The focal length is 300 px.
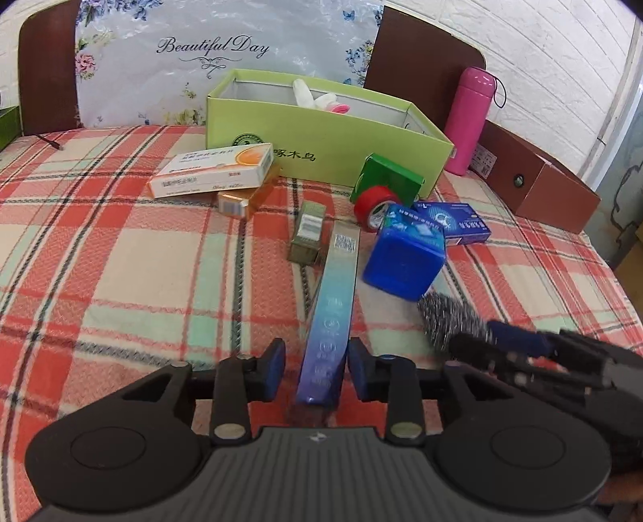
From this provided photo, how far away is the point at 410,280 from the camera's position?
0.232 meters

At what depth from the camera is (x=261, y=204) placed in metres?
0.286

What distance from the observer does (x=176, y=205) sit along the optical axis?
260 millimetres

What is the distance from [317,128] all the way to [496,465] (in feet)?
1.016

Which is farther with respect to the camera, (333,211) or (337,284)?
(333,211)

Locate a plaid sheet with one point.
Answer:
(120,257)

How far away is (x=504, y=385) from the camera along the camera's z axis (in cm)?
8.0

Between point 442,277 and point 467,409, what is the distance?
9.03 inches

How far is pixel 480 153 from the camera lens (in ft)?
1.616

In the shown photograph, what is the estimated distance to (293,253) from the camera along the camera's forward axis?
23.7 centimetres

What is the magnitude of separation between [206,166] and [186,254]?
8.8 centimetres

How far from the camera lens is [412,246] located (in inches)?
8.41

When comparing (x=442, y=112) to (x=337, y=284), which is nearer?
(x=337, y=284)

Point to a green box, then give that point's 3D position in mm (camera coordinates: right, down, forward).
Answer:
[321, 136], at (5, -143, 294)

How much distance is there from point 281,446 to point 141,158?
0.369 meters

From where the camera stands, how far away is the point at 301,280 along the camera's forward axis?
0.764 feet

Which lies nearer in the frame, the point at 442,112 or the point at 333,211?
the point at 333,211

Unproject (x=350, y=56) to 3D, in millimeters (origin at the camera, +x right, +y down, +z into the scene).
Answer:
(51, -331, 370)

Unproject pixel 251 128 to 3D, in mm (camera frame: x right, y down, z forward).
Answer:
(-68, -148, 280)
